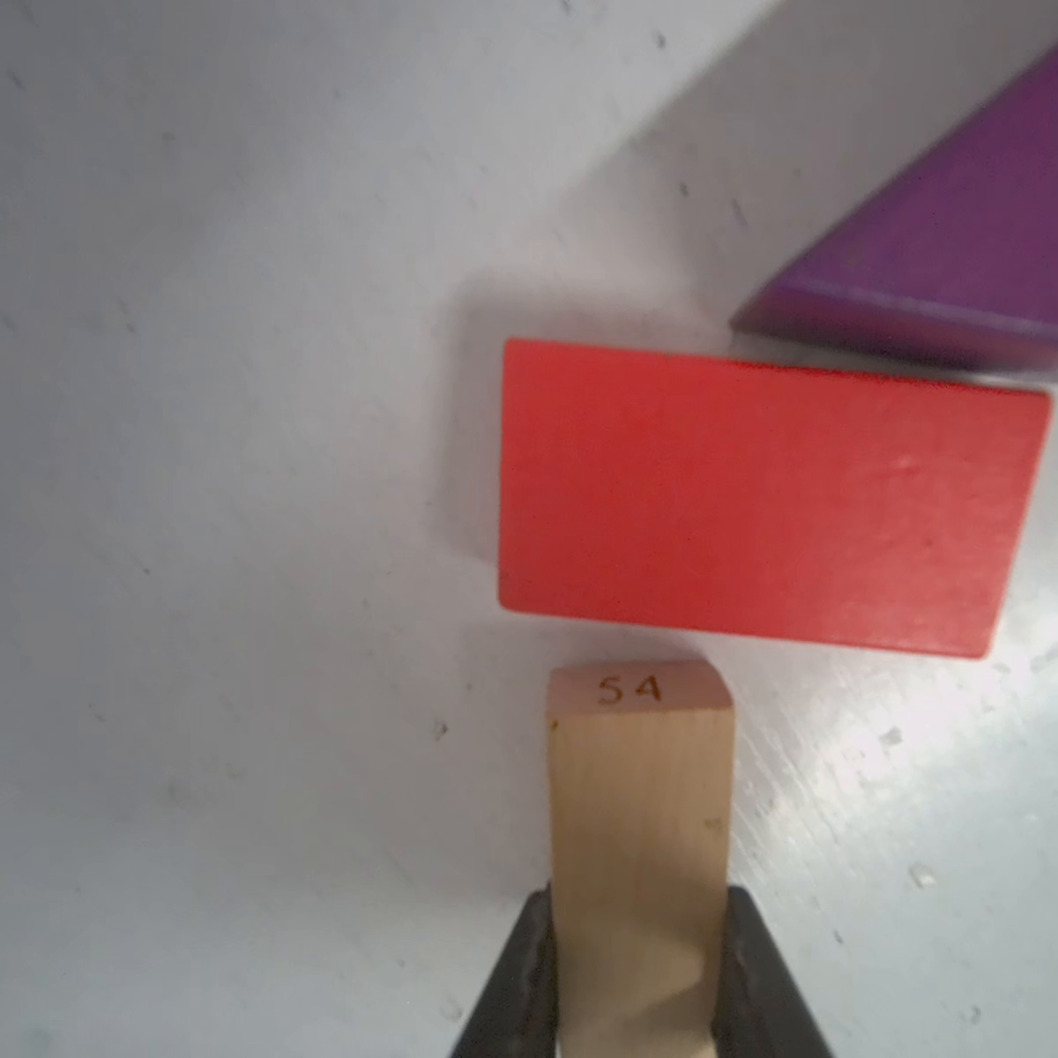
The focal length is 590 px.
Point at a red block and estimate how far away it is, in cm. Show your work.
Position in the image: (725, 497)
Edge pixels: (501, 473), (1021, 526)
Apparent size = √((1021 - 501)² + (526 - 473)²) = 523 px
Real size ≈ 5.8 cm
Distance = focal length × real size / apparent size = 590 × 5.8 / 523 = 6.5 cm
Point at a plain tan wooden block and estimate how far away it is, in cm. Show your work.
Position in the image: (607, 912)
Edge pixels: (553, 859), (726, 859)
Apparent size = 726 - 553 = 173 px
Real size ≈ 2.2 cm
Distance = focal length × real size / apparent size = 590 × 2.2 / 173 = 7.5 cm
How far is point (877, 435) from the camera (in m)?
0.064
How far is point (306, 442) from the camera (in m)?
0.081
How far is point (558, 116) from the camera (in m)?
0.069
